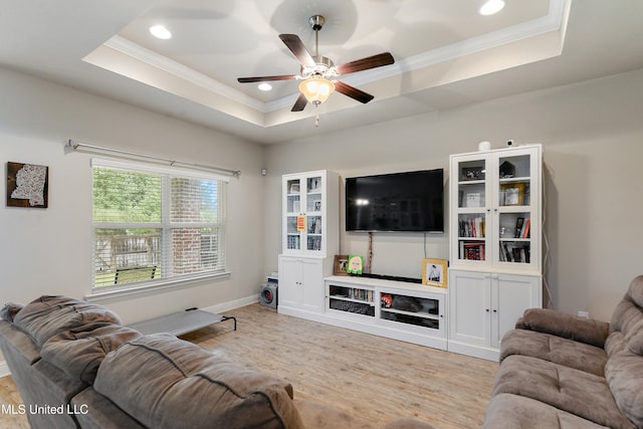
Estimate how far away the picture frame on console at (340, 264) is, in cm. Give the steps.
Edges: (340, 254), (340, 275)
True size ≈ 29.7 cm
Size in the image = 275 − 254 = 21 px
Focal length ≈ 310 px
Distance = focal length × true size ÷ size in the image = 310 × 29.7 ÷ 21 = 438.4 cm
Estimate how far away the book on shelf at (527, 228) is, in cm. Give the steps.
Edges: (528, 218), (526, 238)
True size ≈ 20.7 cm
Size in the image = √((528 − 526)² + (238 − 218)²) = 20 px
Distance = focal length × true size ÷ size in the image = 310 × 20.7 ÷ 20 = 320.9 cm
